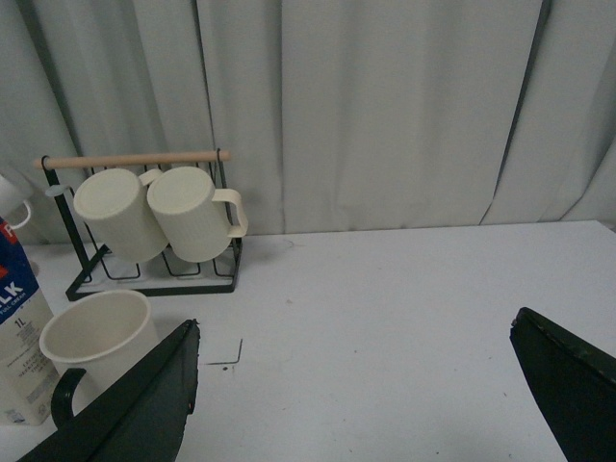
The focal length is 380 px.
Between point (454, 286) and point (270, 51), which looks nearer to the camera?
point (270, 51)

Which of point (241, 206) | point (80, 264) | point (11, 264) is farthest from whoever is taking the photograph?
point (80, 264)

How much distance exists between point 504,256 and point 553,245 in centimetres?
9.1

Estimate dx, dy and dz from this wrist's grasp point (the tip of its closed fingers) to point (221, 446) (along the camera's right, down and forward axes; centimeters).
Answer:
(-8.5, 16.4, 23.7)

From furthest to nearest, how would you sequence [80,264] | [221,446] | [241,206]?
[80,264] → [241,206] → [221,446]

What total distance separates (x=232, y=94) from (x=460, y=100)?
0.30 metres

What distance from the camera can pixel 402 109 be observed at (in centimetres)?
52.1

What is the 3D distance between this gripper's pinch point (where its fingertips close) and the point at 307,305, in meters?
0.40

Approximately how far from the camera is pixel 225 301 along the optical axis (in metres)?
0.51

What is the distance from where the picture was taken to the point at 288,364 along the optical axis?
1.354ft

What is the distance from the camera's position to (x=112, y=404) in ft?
0.23

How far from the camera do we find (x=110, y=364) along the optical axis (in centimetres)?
32.2

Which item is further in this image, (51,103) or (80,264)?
(80,264)

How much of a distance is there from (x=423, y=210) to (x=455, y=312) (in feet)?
0.67

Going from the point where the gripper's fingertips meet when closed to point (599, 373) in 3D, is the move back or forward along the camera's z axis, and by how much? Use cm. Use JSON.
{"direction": "back", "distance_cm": 2.8}

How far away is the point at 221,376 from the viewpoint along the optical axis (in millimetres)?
402

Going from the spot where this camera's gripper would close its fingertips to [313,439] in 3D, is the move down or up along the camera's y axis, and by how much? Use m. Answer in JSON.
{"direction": "down", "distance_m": 0.159}

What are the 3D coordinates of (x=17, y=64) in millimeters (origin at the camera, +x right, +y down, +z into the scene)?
(-356, -210, 466)

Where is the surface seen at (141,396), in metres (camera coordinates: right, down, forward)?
(-0.031, 0.030, 0.072)

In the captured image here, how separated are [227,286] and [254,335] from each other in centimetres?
9.4

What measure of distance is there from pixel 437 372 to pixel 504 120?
35.4 cm

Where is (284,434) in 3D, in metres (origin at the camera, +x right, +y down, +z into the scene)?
(-0.022, 0.180, 0.345)

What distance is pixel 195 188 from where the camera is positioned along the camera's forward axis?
16.97 inches

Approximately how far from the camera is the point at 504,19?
1.487ft

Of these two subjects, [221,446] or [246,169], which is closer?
[221,446]

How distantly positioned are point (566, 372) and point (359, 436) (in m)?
0.30

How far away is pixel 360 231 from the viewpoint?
0.65 meters
